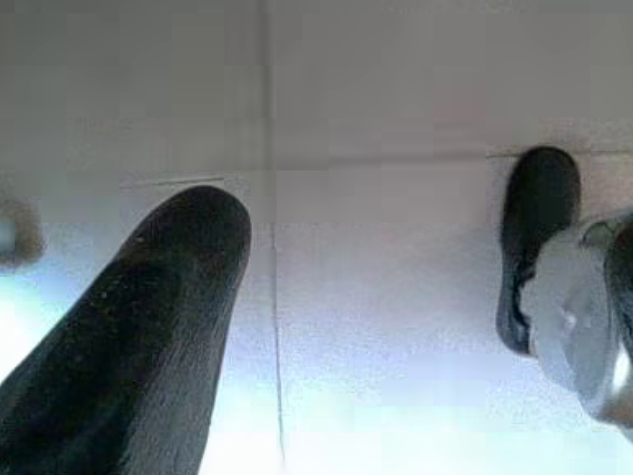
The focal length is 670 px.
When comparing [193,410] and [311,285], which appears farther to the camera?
[311,285]

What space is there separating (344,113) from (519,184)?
0.557 ft

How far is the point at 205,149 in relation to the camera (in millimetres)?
633

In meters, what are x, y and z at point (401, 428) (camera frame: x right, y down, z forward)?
(0.083, 0.183, 0.648)

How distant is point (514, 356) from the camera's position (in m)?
0.613

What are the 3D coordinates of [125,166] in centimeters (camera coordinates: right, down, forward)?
(-17.9, -6.8, 64.8)

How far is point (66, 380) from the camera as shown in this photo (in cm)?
6.3

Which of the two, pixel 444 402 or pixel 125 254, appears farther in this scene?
pixel 444 402

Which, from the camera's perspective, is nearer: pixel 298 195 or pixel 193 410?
pixel 193 410

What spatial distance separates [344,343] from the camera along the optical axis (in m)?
0.644

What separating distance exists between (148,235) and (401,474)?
24.62 inches

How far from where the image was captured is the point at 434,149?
596mm

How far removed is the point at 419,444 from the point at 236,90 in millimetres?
377

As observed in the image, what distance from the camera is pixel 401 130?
597 millimetres

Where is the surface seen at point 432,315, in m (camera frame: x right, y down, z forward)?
(0.109, 0.073, 0.623)

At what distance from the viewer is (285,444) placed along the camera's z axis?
0.674 meters

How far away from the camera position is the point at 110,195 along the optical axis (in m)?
0.655

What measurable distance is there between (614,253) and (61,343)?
0.077m

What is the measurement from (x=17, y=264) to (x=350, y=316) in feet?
1.071

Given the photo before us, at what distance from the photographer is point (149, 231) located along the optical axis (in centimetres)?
8.8
